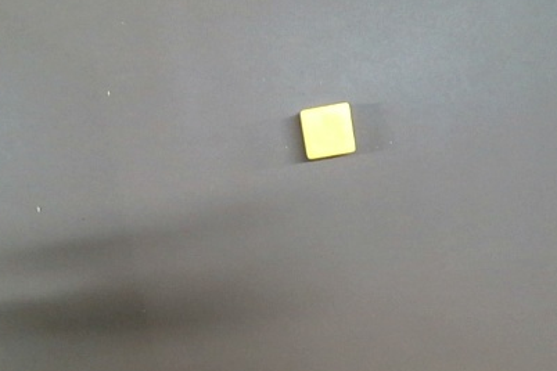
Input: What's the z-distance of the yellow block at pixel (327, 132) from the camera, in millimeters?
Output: Close to 538 mm.
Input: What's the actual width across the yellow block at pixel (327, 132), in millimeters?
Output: About 48 mm.
